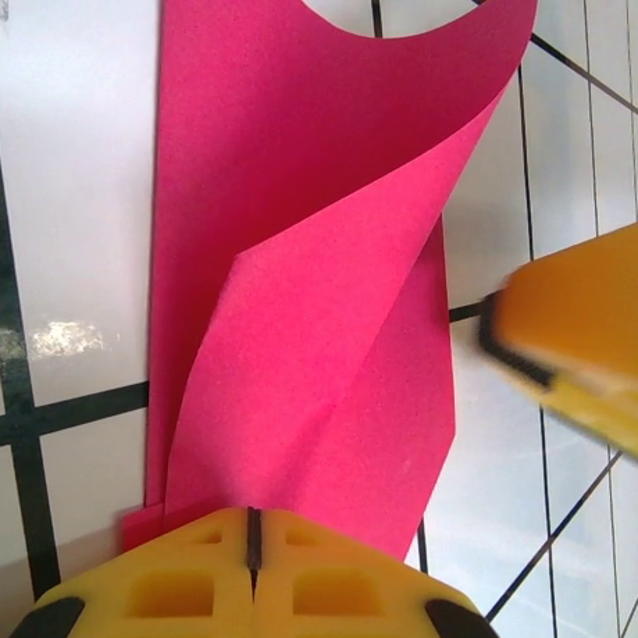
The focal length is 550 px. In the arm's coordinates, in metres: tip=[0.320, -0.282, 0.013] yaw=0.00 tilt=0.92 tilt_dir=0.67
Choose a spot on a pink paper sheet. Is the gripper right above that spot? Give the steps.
Pink paper sheet: at (312, 320)
Going straight down, the gripper lands at: (229, 529)
Offset right in the picture ≈ 0.010 m
Offset up in the picture ≈ 0.038 m
Picture right, in the arm's axes = (cos(yaw), sin(yaw)) = (cos(0.00), sin(0.00)) = (1.000, 0.000)
Picture up, in the arm's axes = (-sin(yaw), cos(yaw)) = (0.000, 1.000)
Move = offset right · picture right + offset up · picture up = 0.010 · (1.000, 0.000) + 0.038 · (0.000, 1.000) = (0.010, 0.038) m
New position = tip + move = (0.320, -0.282) + (0.010, 0.038) = (0.330, -0.244) m
Length of the move = √(0.010² + 0.038²) = 0.039 m
Lined up (within 0.02 m)? 0.039 ≥ 0.02, so no
